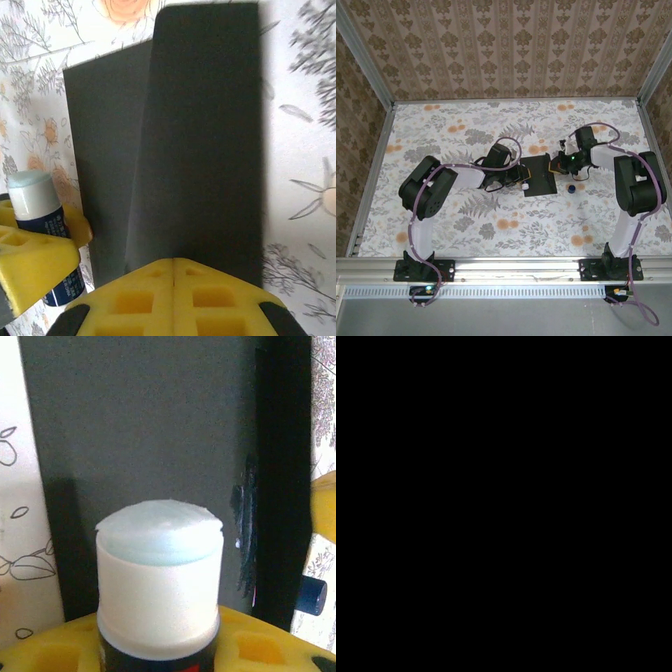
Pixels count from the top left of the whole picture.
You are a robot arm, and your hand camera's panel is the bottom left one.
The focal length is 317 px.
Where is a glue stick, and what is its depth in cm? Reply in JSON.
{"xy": [159, 573], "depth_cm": 5.0}
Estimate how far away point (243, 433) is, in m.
0.145
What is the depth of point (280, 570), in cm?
16.3
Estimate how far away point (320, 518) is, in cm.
13.3
